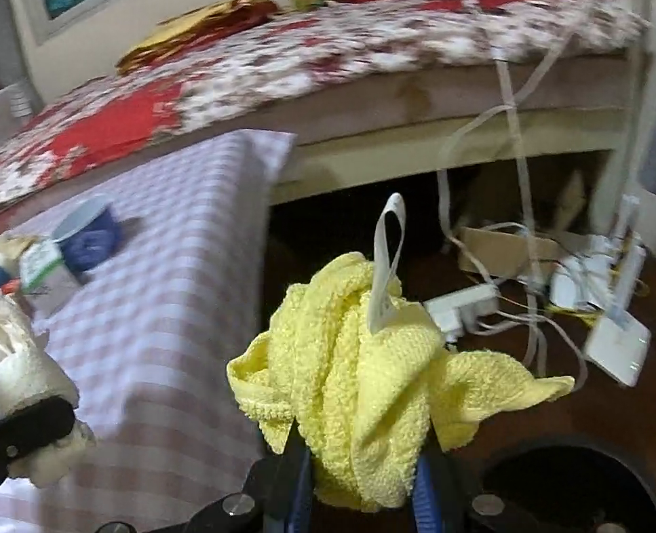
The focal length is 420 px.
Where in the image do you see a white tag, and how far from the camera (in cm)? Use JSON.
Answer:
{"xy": [389, 271], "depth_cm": 10.5}

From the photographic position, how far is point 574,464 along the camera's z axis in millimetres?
348

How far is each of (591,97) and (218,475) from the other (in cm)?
79.3

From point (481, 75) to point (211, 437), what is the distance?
61.7cm

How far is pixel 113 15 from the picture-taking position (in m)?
1.694

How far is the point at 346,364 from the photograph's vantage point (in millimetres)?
101

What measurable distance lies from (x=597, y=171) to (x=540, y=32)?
38.3cm

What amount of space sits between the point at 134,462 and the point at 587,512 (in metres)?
0.499

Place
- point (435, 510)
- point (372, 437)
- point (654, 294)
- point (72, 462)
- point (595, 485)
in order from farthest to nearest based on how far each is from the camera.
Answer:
point (654, 294) → point (595, 485) → point (72, 462) → point (372, 437) → point (435, 510)

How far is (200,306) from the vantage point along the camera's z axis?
1.029 feet

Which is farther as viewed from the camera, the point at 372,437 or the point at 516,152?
the point at 516,152

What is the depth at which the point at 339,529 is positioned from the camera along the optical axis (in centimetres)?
53.2

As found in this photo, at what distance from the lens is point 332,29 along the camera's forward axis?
2.322 feet

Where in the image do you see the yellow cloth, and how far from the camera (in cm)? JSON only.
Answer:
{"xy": [361, 386], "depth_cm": 9.8}

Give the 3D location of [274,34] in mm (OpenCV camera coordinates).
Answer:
(-130, -536, 846)

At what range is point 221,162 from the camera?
1.640ft

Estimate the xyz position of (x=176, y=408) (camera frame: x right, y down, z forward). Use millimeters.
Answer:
(-97, 87, 240)

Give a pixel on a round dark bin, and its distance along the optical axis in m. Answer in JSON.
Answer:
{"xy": [579, 495], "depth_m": 0.374}

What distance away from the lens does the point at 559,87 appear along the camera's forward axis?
588 millimetres

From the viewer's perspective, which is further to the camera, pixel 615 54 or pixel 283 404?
pixel 615 54
